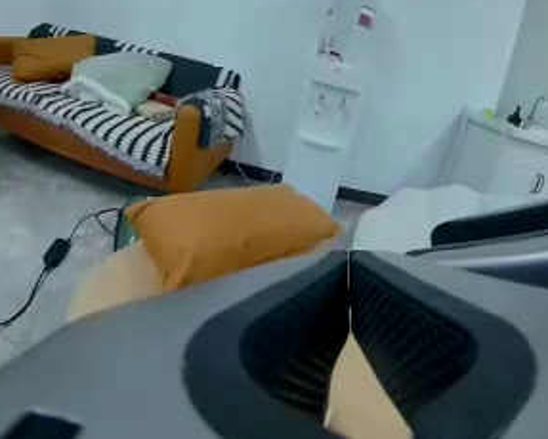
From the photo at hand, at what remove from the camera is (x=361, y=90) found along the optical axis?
3.945 feet

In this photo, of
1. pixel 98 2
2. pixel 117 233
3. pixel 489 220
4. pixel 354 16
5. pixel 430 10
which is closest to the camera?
pixel 489 220

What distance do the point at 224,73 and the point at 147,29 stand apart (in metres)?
0.574

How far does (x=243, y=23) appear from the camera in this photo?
1368 mm

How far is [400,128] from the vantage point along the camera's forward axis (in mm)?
1546

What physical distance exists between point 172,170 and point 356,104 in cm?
85.9

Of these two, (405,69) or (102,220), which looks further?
(405,69)

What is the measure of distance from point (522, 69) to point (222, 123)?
6.407 ft

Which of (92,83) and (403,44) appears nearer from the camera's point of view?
(92,83)

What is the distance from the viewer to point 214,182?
170.1 centimetres

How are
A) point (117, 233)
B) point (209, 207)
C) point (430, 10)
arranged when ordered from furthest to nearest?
point (430, 10) > point (117, 233) > point (209, 207)

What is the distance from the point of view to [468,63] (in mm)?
1266

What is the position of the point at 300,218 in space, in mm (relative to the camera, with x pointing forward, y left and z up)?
(548, -48, 1)

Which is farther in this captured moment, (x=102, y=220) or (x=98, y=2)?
(x=98, y=2)

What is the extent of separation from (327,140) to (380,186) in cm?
62.3

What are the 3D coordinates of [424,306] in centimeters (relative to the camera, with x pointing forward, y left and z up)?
(7.6, -4.0, -2.6)

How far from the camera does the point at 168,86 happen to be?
1.495 m

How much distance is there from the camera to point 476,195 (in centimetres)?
110.9

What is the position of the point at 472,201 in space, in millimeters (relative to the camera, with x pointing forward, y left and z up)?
(1100, -859, 28)

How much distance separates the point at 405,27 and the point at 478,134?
75.7 centimetres

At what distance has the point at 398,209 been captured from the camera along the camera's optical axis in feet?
3.763

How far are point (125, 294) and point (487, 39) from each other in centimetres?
199.2

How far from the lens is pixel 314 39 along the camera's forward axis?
1353 millimetres
